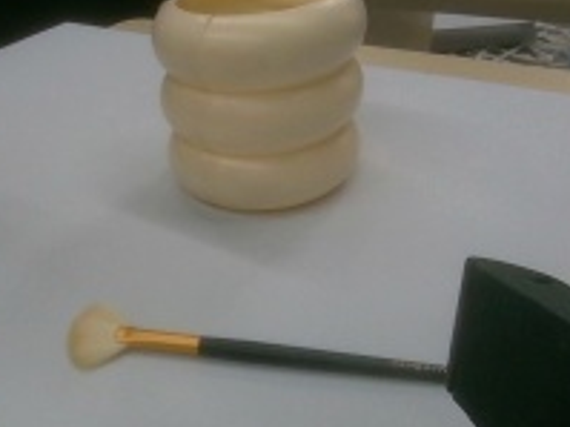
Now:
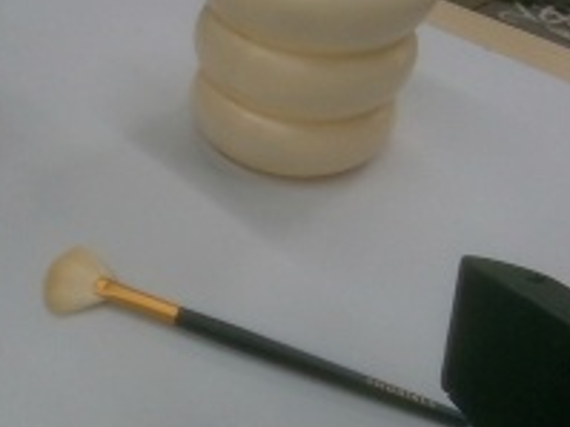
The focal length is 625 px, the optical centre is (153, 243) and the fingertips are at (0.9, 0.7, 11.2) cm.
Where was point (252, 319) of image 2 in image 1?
[271, 334]
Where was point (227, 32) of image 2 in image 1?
[189, 91]
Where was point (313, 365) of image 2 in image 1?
[337, 362]
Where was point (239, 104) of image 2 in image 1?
[213, 153]
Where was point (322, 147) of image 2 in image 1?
[298, 175]
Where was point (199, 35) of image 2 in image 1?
[165, 103]
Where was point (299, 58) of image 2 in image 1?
[257, 97]
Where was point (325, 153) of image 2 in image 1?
[302, 180]
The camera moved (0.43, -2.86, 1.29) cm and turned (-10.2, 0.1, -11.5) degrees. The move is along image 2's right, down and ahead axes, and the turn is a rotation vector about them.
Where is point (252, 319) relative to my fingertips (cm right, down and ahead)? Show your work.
In image 1: (271, 334)
Lens distortion: small
Without the rotation = (271, 334) rotated by (10.2, -0.1, 11.5) degrees = (259, 244)
Disparity in y = 244 − 319 = -75 px
Pixels from centre = 244 − 243 = 1 px
Depth = (focal length × move down − pixels from centre × move ahead) ÷ disparity = (625 × (-2.86) − 1 × 1.29) ÷ (-75) = (-1787.5 − 1.29) ÷ (-75) = -1788.79 ÷ (-75) = 23.9 cm
Right of the camera = (x − centre x) × depth ÷ focal length = (252 − 153) × 23.9 ÷ 625 = 3.8 cm
Down from the camera = (y − centre y) × depth ÷ focal length = (319 − 243) × 23.9 ÷ 625 = 2.9 cm
From the fingertips = (right, down, depth) − fingertips = (3.8, 2.9, 23.9) − (0.9, 0.7, 11.2) = (2.9, 2.2, 12.7) cm
Between the fingers? no
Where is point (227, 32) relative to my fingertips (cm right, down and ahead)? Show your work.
In image 1: (189, 91)
Lens distortion: small
Without the rotation = (189, 91) rotated by (10.2, -0.1, 11.5) degrees = (233, -22)
Disparity in y = -22 − 32 = -54 px
Pixels from centre = -22 − 243 = -265 px
Depth = (focal length × move down − pixels from centre × move ahead) ÷ disparity = (625 × (-2.86) − (-265) × 1.29) ÷ (-54) = (-1787.5 − (-341.85)) ÷ (-54) = -1445.65 ÷ (-54) = 26.8 cm
Right of the camera = (x − centre x) × depth ÷ focal length = (227 − 153) × 26.8 ÷ 625 = 3.2 cm
Down from the camera = (y − centre y) × depth ÷ focal length = (32 − 243) × 26.8 ÷ 625 = -9.0 cm
From the fingertips = (right, down, depth) − fingertips = (3.2, -9.0, 26.8) − (0.9, 0.7, 11.2) = (2.3, -9.7, 15.6) cm
Between the fingers? no
